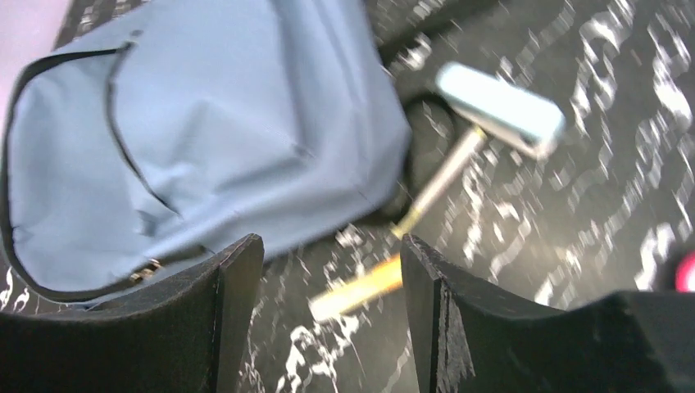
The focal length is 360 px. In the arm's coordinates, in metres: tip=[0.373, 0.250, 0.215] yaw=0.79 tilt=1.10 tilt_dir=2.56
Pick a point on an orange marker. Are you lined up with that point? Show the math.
Orange marker: at (361, 286)
Going straight down, the gripper lands at: (411, 255)
Gap right in the picture ≈ -0.045 m
Gap up in the picture ≈ -0.028 m
Picture right, in the arm's axes = (cos(yaw), sin(yaw)) = (cos(0.79), sin(0.79)) = (0.704, 0.710)
Picture up, in the arm's axes = (-sin(yaw), cos(yaw)) = (-0.710, 0.704)
Move = gap right · picture right + gap up · picture up = -0.045 · (0.704, 0.710) + (-0.028) · (-0.710, 0.704) = (-0.012, -0.052) m
Target = tip + move = (0.373, 0.250) + (-0.012, -0.052) = (0.361, 0.198) m
Length of the move = √((-0.012)² + (-0.052)²) = 0.053 m
Lined up (within 0.02 m)? 0.053 ≥ 0.02, so no
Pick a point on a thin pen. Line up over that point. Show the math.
Thin pen: at (438, 184)
Going straight down, the gripper lands at: (411, 255)
Gap right in the picture ≈ 0.028 m
Gap up in the picture ≈ 0.064 m
Picture right, in the arm's axes = (cos(yaw), sin(yaw)) = (cos(0.79), sin(0.79)) = (0.704, 0.710)
Picture up, in the arm's axes = (-sin(yaw), cos(yaw)) = (-0.710, 0.704)
Move = gap right · picture right + gap up · picture up = 0.028 · (0.704, 0.710) + 0.064 · (-0.710, 0.704) = (-0.026, 0.065) m
Target = tip + move = (0.373, 0.250) + (-0.026, 0.065) = (0.347, 0.315) m
Length of the move = √((-0.026)² + 0.065²) = 0.070 m
Lined up to begin with (within 0.02 m)? 0.070 ≥ 0.02, so no
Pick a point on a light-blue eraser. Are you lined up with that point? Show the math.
Light-blue eraser: at (501, 109)
Going straight down, the gripper lands at: (411, 255)
Gap right in the picture ≈ 0.083 m
Gap up in the picture ≈ 0.109 m
Picture right, in the arm's axes = (cos(yaw), sin(yaw)) = (cos(0.79), sin(0.79)) = (0.704, 0.710)
Picture up, in the arm's axes = (-sin(yaw), cos(yaw)) = (-0.710, 0.704)
Move = gap right · picture right + gap up · picture up = 0.083 · (0.704, 0.710) + 0.109 · (-0.710, 0.704) = (-0.019, 0.136) m
Target = tip + move = (0.373, 0.250) + (-0.019, 0.136) = (0.354, 0.386) m
Length of the move = √((-0.019)² + 0.136²) = 0.137 m
Lined up (within 0.02 m)? 0.137 ≥ 0.02, so no
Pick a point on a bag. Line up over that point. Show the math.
Bag: at (205, 123)
Going straight down, the gripper lands at: (411, 255)
Gap right in the picture ≈ -0.127 m
Gap up in the picture ≈ 0.097 m
Picture right, in the arm's axes = (cos(yaw), sin(yaw)) = (cos(0.79), sin(0.79)) = (0.704, 0.710)
Picture up, in the arm's axes = (-sin(yaw), cos(yaw)) = (-0.710, 0.704)
Move = gap right · picture right + gap up · picture up = -0.127 · (0.704, 0.710) + 0.097 · (-0.710, 0.704) = (-0.158, -0.022) m
Target = tip + move = (0.373, 0.250) + (-0.158, -0.022) = (0.215, 0.228) m
Length of the move = √((-0.158)² + (-0.022)²) = 0.160 m
Lined up to begin with (within 0.02 m)? 0.160 ≥ 0.02, so no
